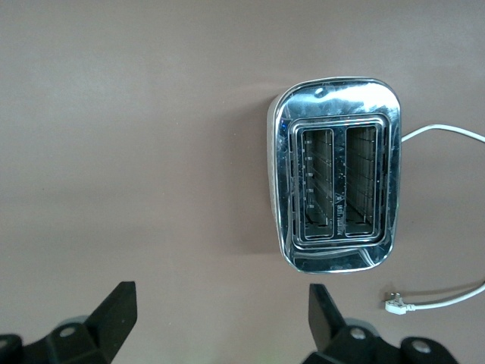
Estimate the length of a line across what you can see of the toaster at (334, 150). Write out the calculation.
True size ≈ 24.5 cm
Edge pixels: (334, 78), (334, 271)
Size in pixels = 271 - 78 = 193 px
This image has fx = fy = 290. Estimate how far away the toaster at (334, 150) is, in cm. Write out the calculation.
Depth = focal length · true size / size in pixels = 290 · 24.5 / 193 = 36.8 cm
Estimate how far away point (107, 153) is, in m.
0.540
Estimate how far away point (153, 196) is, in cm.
55.7
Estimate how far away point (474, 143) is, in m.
0.521
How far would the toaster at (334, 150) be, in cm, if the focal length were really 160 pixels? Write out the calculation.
Depth = focal length · true size / size in pixels = 160 · 24.5 / 193 = 20.3 cm
